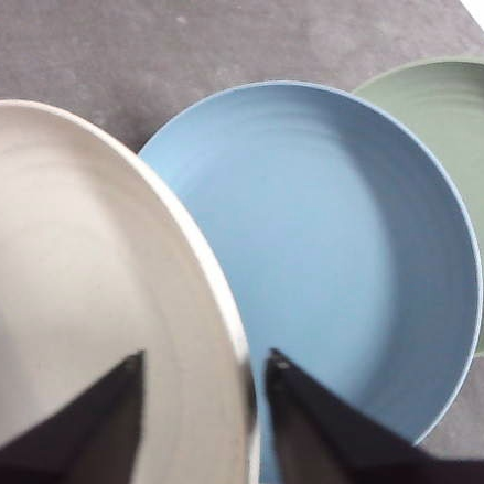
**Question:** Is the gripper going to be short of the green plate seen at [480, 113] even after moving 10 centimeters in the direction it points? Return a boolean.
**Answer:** true

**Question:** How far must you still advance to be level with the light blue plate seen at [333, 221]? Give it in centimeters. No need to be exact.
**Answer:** 13 centimeters

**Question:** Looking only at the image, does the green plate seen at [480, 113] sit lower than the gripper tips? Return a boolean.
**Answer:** false

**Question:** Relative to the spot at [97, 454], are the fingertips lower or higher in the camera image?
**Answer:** higher

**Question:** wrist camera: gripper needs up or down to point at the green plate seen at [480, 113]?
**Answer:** up

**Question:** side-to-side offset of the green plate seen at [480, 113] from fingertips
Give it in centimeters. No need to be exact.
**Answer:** right: 18 centimeters

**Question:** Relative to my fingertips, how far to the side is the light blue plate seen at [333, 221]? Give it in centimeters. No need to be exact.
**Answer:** right: 6 centimeters

